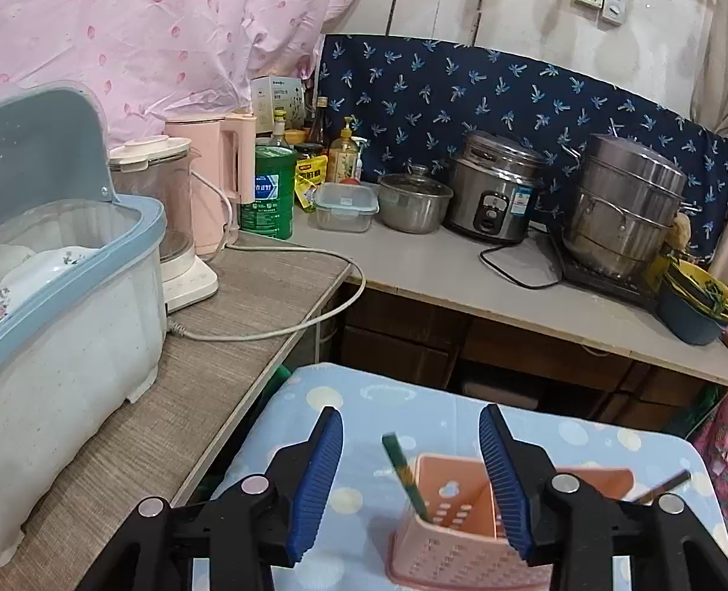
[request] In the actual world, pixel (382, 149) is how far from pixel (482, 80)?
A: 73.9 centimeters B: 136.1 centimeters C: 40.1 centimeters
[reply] C: 40.1 centimeters
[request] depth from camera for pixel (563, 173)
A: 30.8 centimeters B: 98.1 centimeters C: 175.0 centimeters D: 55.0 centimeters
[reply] B: 98.1 centimeters
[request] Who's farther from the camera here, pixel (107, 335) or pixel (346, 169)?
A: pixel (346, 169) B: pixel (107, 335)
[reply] A: pixel (346, 169)
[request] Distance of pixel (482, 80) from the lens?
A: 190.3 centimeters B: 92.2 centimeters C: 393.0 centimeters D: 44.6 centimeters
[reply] B: 92.2 centimeters
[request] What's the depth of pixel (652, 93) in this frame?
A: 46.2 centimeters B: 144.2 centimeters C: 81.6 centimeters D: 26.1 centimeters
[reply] C: 81.6 centimeters
